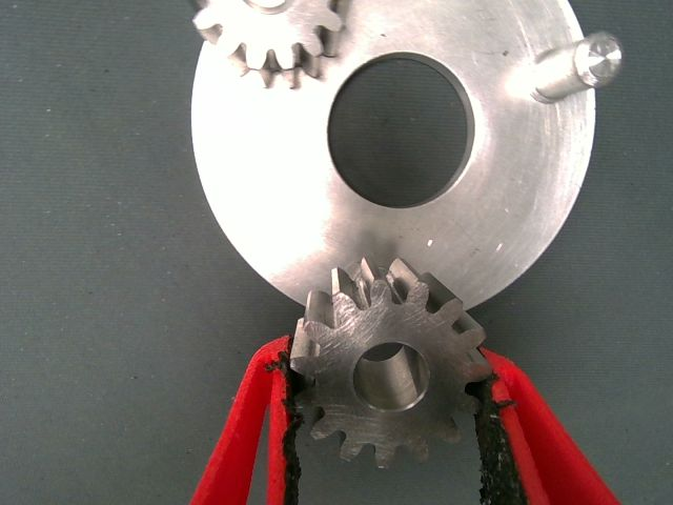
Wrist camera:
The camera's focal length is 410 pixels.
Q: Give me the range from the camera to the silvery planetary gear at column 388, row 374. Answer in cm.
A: 9.5 centimetres
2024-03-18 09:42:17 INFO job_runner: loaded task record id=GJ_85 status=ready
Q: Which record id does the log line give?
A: GJ_85
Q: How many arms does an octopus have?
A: Eight
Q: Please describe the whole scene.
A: A gripper with red fingers and black, rough-edged pads holds a metal gear near the edge of a round metal plate. The plate has a large hole in the middle, a bare upright pin on the right and another gear at the upper left. Everything is seen from above against a dark grey surface.
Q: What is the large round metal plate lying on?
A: A dark grey surface
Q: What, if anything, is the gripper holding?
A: The gripper is holding a grey metal gear with a round hole through its center.
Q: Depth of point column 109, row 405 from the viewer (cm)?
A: 15.3 centimetres
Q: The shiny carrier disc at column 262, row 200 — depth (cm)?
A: 13.7 centimetres
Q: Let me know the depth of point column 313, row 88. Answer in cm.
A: 13.1 centimetres
